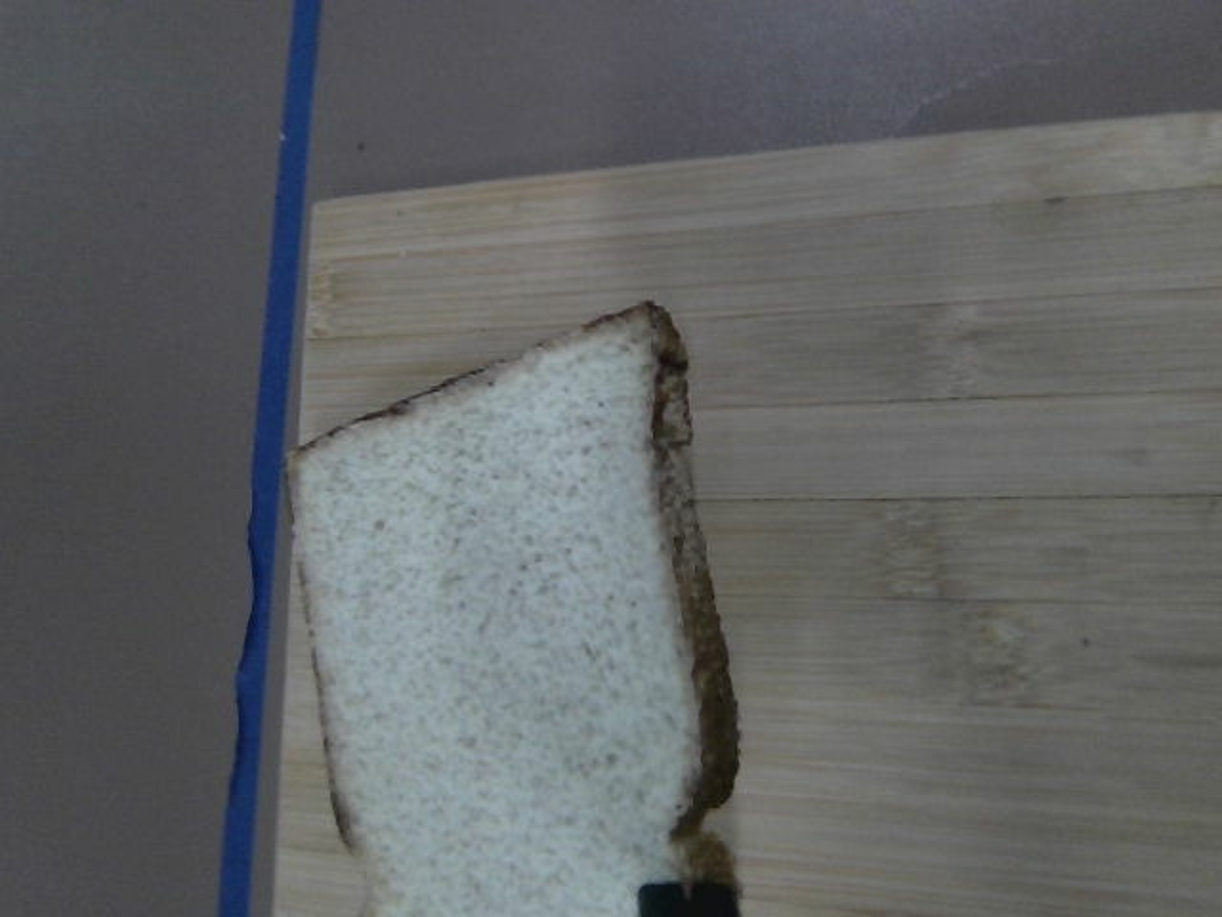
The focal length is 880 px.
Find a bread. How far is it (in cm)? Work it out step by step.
Location: (527, 698)
Edges: (316, 655), (712, 599)
Size in pixels = sqrt((712 - 316)^2 + (655 - 599)^2) = 400 px
Physical size: about 7.6 cm
Distance = focal length * physical size / size in pixels = 880 * 7.6 / 400 = 16.7 cm
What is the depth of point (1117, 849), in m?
0.186
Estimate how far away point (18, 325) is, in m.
0.294
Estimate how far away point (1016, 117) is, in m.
0.221
